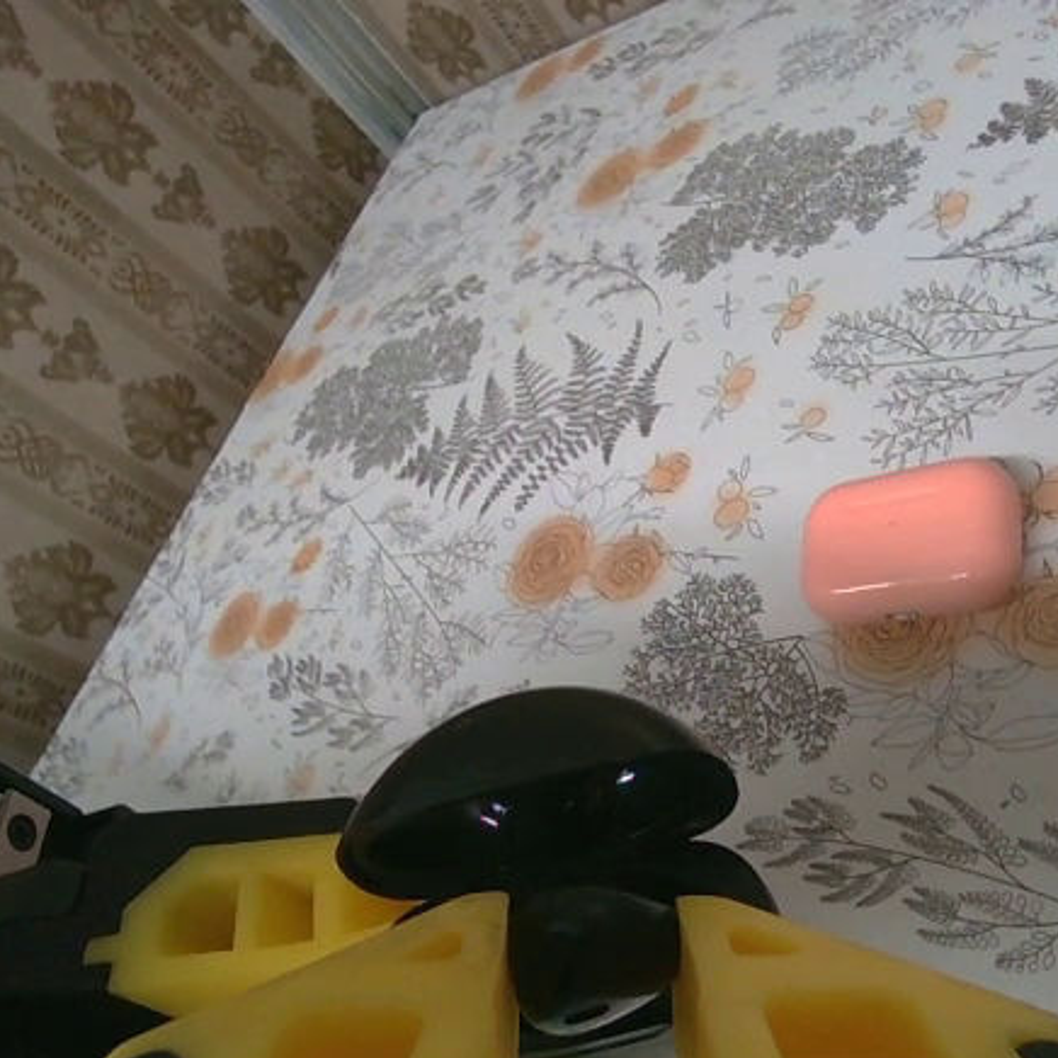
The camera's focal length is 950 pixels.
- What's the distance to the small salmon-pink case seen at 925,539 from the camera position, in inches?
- 9.8 in.
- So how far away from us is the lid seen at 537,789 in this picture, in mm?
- 104 mm.
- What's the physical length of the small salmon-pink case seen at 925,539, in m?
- 0.057 m.
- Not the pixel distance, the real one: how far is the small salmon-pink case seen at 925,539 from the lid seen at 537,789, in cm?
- 17.6 cm.
